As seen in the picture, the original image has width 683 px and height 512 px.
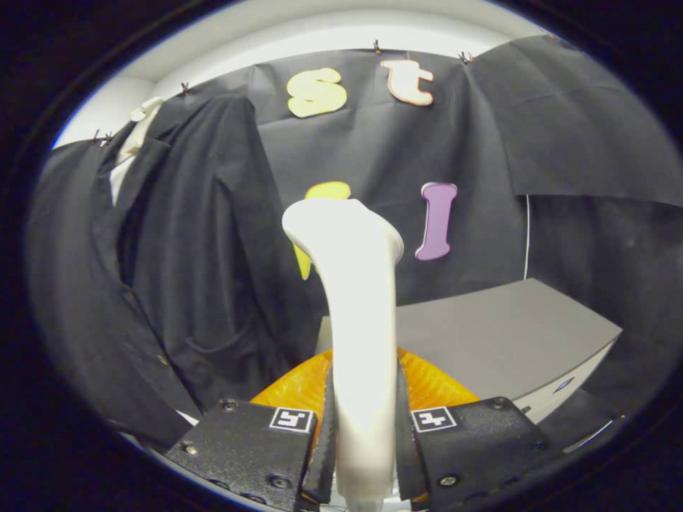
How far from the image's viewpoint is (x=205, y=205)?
22.4 cm

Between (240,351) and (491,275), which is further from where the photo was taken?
(491,275)

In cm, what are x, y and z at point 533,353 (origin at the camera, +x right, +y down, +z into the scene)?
(27.8, 16.5, 22.6)

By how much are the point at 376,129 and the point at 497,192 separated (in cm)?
47.4

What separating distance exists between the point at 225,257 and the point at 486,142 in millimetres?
851

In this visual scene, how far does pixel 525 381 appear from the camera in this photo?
184mm

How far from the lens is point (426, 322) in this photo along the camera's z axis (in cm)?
40.3

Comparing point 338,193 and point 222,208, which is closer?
point 222,208

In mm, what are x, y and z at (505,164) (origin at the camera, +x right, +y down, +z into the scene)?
(545, -372, 593)

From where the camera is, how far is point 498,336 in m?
0.298

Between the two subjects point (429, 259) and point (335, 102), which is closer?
point (335, 102)

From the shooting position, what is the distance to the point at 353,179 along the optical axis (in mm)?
650

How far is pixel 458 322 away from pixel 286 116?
0.801 m

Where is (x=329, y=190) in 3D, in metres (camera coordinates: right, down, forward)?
(-0.037, -0.216, 0.644)

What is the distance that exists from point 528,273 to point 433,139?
0.677 m

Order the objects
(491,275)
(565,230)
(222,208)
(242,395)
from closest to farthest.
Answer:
(222,208) → (242,395) → (565,230) → (491,275)

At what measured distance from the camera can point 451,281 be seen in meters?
0.790

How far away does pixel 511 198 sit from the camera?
2.065ft

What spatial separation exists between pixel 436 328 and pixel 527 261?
0.635 metres

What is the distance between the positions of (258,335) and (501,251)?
2.700 feet

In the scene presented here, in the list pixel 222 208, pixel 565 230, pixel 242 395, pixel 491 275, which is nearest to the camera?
pixel 222 208

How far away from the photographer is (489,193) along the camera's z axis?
2.172ft

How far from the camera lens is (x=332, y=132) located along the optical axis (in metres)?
0.619
